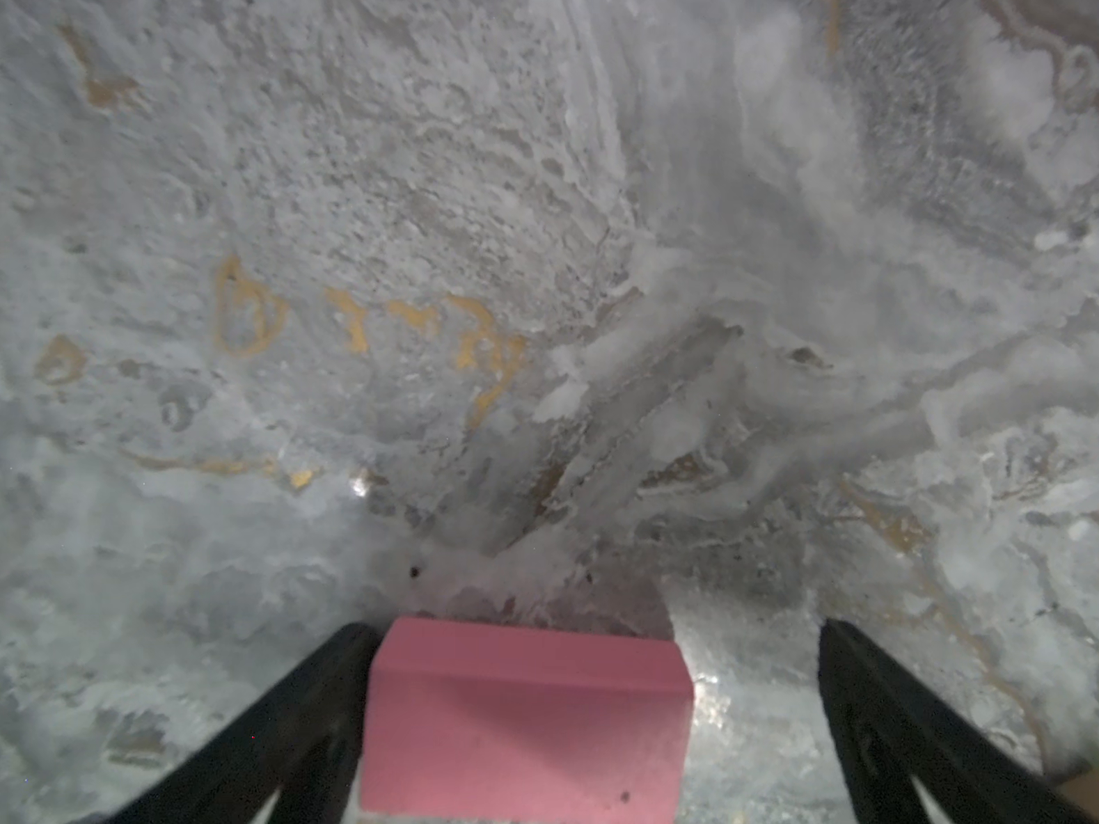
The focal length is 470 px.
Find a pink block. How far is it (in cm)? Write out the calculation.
Location: (516, 723)
Edges: (366, 712), (687, 742)
Size in pixels = sqrt((687 - 366)^2 + (742 - 712)^2) = 322 px
Actual size ≈ 5.8 cm
Depth = focal length * actual size / size in pixels = 470 * 5.8 / 322 = 8.5 cm
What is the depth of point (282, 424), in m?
0.090
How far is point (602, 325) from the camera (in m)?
0.093
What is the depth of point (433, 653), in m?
0.085
